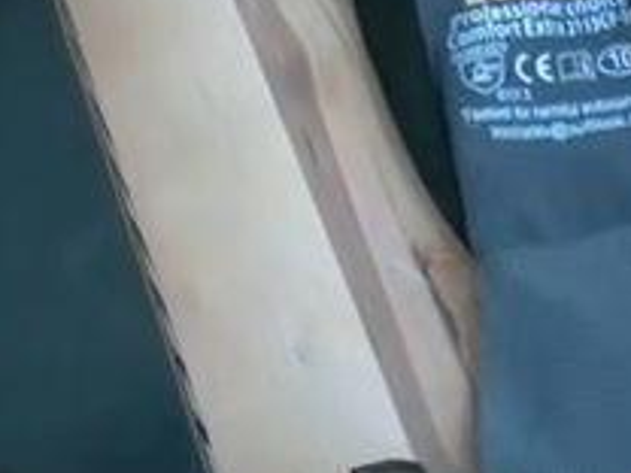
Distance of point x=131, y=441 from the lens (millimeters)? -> 181
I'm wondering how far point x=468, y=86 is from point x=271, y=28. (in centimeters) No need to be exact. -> 5
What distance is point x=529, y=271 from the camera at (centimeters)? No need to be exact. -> 22
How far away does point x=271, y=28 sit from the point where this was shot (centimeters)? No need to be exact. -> 25
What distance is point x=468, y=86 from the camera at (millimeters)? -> 234
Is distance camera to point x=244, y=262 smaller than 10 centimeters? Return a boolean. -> False
